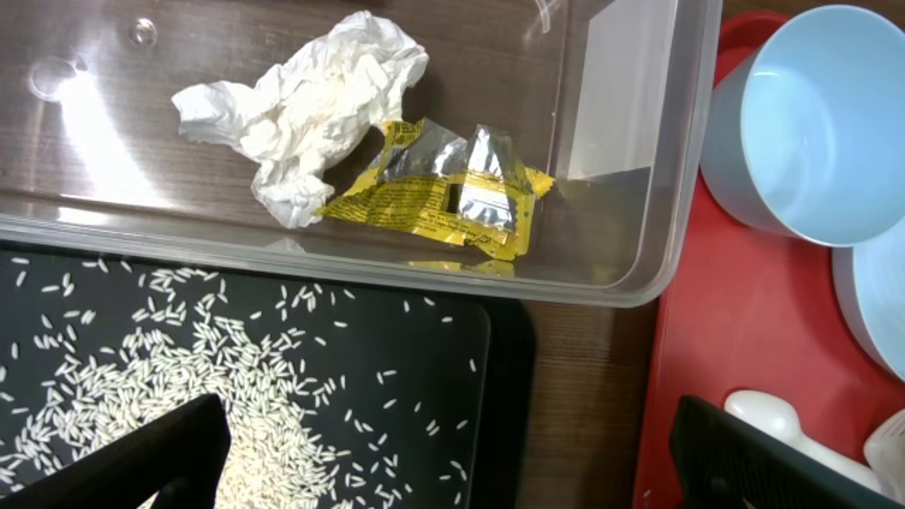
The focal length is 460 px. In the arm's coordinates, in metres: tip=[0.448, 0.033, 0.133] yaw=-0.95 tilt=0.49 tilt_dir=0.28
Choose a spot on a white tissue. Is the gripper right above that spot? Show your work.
White tissue: at (293, 122)
Where the gripper would land: (402, 323)
Offset right in the picture: about -0.048 m
Offset up in the picture: about 0.089 m
Picture right, in the arm's axes = (cos(yaw), sin(yaw)) = (cos(-0.95), sin(-0.95)) = (0.582, -0.813)
Picture up, in the arm's axes = (-sin(yaw), cos(yaw)) = (0.813, 0.582)
Move = offset right * picture right + offset up * picture up = -0.048 * (0.582, -0.813) + 0.089 * (0.813, 0.582) = (0.044, 0.091) m
Goal = tip + move = (0.448, 0.033) + (0.044, 0.091) = (0.492, 0.124) m
Distance to move = sqrt(0.044^2 + 0.091^2) = 0.101 m
Lined up (within 0.02 m)? 0.101 >= 0.02, so no
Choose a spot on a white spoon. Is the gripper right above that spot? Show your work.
White spoon: at (752, 405)
Where the gripper would land: (402, 323)
Offset right in the picture: about 0.207 m
Offset up in the picture: about -0.051 m
Picture right, in the arm's axes = (cos(yaw), sin(yaw)) = (cos(-0.95), sin(-0.95)) = (0.582, -0.813)
Picture up, in the arm's axes = (-sin(yaw), cos(yaw)) = (0.813, 0.582)
Move = offset right * picture right + offset up * picture up = 0.207 * (0.582, -0.813) + (-0.051) * (0.813, 0.582) = (0.079, -0.198) m
Goal = tip + move = (0.448, 0.033) + (0.079, -0.198) = (0.527, -0.165) m
Distance to move = sqrt(0.079^2 + (-0.198)^2) = 0.213 m
Lined up (within 0.02 m)? 0.213 >= 0.02, so no
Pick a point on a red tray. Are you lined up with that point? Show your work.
Red tray: at (752, 332)
Where the gripper would land: (402, 323)
Offset right in the picture: about 0.212 m
Offset up in the picture: about -0.010 m
Picture right, in the arm's axes = (cos(yaw), sin(yaw)) = (cos(-0.95), sin(-0.95)) = (0.582, -0.813)
Picture up, in the arm's axes = (-sin(yaw), cos(yaw)) = (0.813, 0.582)
Move = offset right * picture right + offset up * picture up = 0.212 * (0.582, -0.813) + (-0.010) * (0.813, 0.582) = (0.115, -0.178) m
Goal = tip + move = (0.448, 0.033) + (0.115, -0.178) = (0.563, -0.145) m
Distance to move = sqrt(0.115^2 + (-0.178)^2) = 0.212 m
Lined up (within 0.02 m)? 0.212 >= 0.02, so no
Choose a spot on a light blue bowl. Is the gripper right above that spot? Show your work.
Light blue bowl: at (802, 157)
Where the gripper would land: (402, 323)
Offset right in the picture: about 0.241 m
Offset up in the picture: about 0.097 m
Picture right, in the arm's axes = (cos(yaw), sin(yaw)) = (cos(-0.95), sin(-0.95)) = (0.582, -0.813)
Picture up, in the arm's axes = (-sin(yaw), cos(yaw)) = (0.813, 0.582)
Move = offset right * picture right + offset up * picture up = 0.241 * (0.582, -0.813) + 0.097 * (0.813, 0.582) = (0.219, -0.139) m
Goal = tip + move = (0.448, 0.033) + (0.219, -0.139) = (0.667, -0.106) m
Distance to move = sqrt(0.219^2 + (-0.139)^2) = 0.259 m
Lined up (within 0.02 m)? 0.259 >= 0.02, so no
